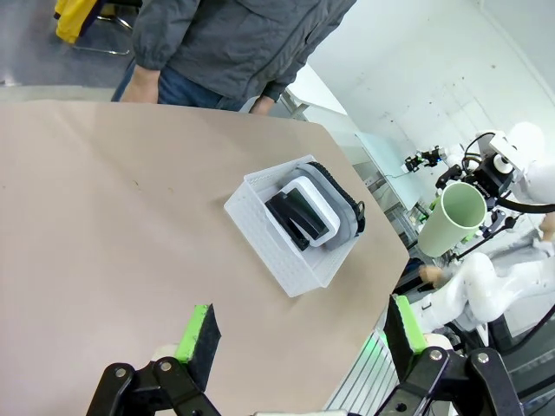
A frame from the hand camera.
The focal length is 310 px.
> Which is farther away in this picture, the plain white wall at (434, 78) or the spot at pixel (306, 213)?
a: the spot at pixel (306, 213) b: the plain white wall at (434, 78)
b
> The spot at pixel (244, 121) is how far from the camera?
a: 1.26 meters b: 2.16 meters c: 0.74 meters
c
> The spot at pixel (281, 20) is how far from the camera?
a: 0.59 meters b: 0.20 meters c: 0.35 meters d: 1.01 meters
a
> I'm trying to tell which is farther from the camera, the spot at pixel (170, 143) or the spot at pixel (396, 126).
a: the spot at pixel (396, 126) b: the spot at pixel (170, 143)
a
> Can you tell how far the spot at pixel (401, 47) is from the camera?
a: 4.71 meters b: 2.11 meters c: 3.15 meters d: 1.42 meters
c
